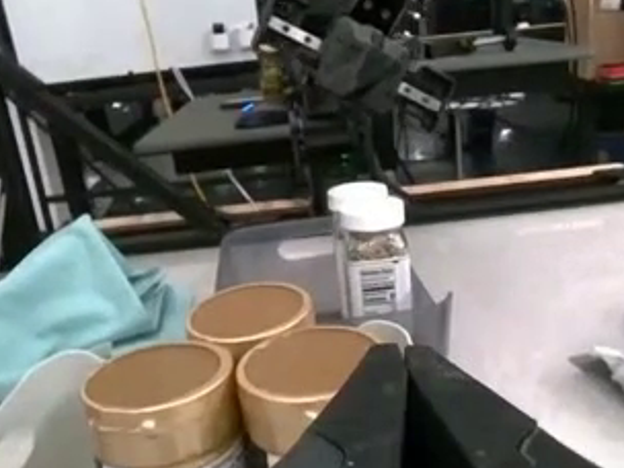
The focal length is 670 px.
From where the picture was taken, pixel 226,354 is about 269 mm away.
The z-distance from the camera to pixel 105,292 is 557 mm.
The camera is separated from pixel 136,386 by 255 mm.
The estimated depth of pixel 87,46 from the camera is 3019 mm.
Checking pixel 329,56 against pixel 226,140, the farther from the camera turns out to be pixel 226,140.
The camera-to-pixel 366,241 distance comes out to 451 mm.
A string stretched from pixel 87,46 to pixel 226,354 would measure 3040 mm.
